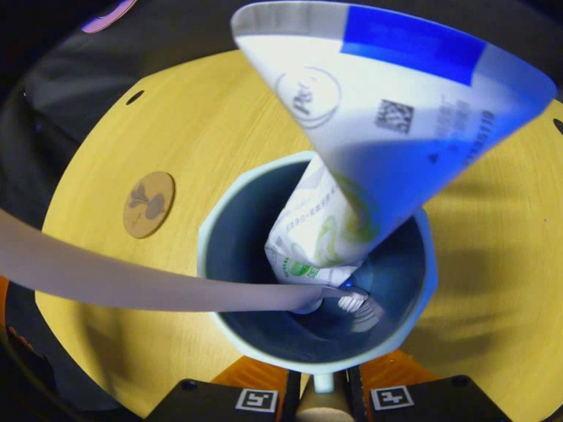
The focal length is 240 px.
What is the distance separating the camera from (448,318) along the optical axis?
130 mm

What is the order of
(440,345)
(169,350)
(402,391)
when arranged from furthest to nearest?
1. (169,350)
2. (440,345)
3. (402,391)

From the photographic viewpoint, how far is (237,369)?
7.6cm

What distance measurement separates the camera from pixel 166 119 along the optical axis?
0.295m

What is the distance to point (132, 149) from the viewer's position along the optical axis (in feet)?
0.969

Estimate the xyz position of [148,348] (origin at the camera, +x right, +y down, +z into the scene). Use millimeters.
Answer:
(-165, 170, 192)

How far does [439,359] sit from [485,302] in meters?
0.069

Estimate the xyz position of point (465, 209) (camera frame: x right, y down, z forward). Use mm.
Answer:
(154, -5, 153)

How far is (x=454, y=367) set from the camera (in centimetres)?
11.1

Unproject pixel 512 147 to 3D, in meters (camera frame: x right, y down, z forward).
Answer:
(0.243, -0.090, 0.151)

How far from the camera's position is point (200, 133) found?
0.260 meters

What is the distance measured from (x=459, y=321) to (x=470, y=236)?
0.269 ft

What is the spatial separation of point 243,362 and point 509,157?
29.9 cm

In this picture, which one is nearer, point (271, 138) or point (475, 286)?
point (475, 286)

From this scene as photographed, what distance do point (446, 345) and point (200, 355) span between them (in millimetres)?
222

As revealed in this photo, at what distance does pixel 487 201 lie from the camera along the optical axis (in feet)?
0.485

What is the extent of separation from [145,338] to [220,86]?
38.1 centimetres

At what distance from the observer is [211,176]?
0.232m

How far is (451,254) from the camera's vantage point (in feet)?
0.479

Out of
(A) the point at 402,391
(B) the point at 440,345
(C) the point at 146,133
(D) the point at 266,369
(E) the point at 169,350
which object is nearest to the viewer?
(A) the point at 402,391

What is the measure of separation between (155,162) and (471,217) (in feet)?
1.158

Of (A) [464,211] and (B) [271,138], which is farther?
(B) [271,138]

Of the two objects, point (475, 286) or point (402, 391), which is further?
point (475, 286)
